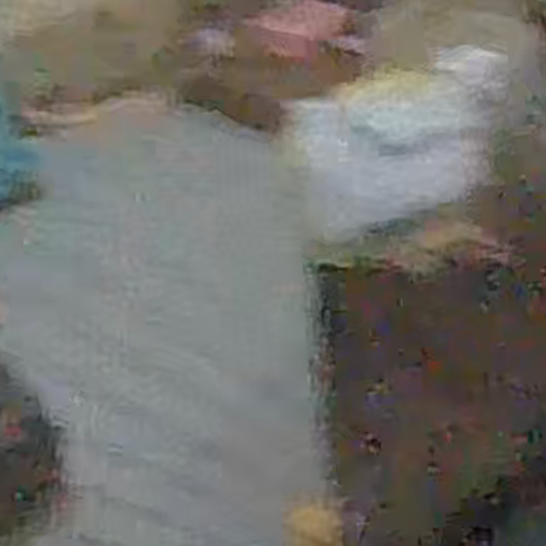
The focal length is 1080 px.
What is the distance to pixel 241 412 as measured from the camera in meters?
1.12

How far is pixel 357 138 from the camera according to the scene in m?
1.09

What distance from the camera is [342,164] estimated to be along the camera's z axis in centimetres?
109.1

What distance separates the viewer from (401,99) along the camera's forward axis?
1.06 meters

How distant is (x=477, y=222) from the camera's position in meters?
1.07

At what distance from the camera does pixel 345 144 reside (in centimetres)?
109.5

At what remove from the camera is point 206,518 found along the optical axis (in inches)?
39.57
